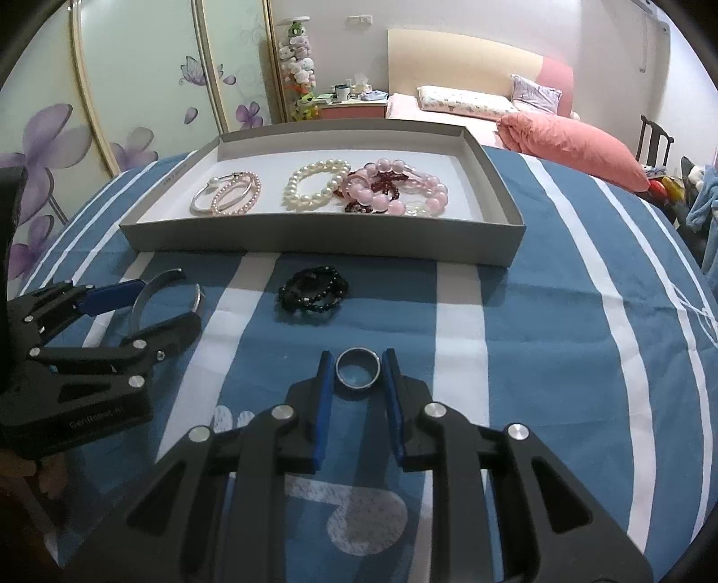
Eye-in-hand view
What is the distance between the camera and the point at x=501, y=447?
Close to 2.5 inches.
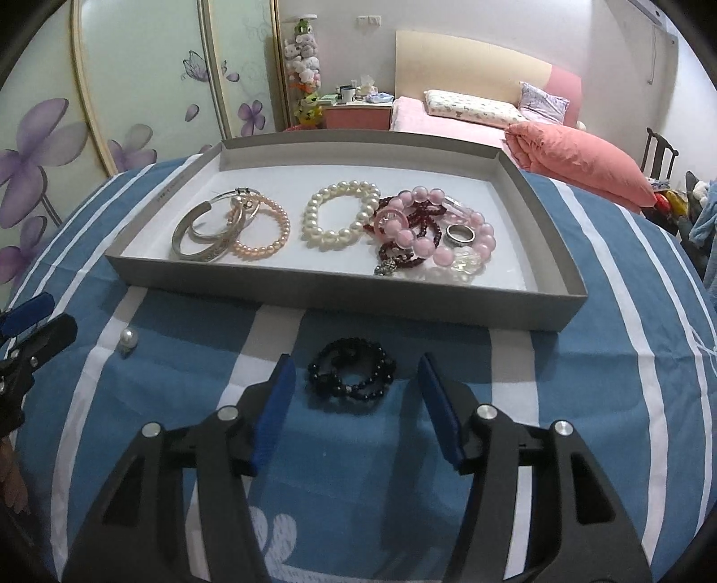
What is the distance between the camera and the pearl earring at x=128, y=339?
Close to 5.1 inches.
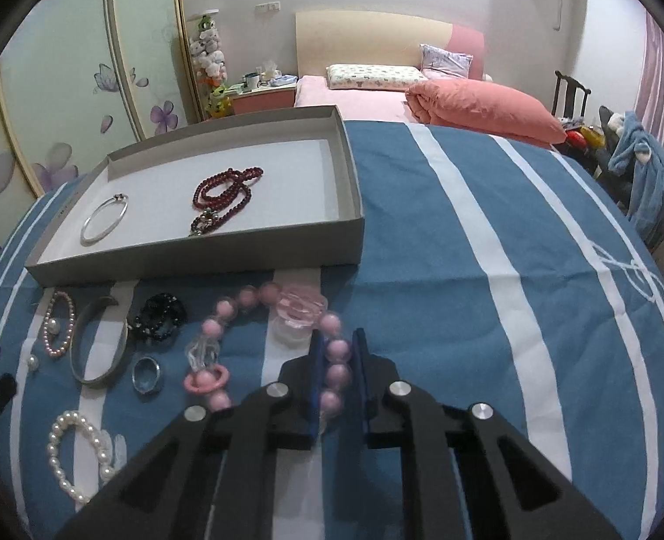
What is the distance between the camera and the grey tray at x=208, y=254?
Close to 5.4 inches.
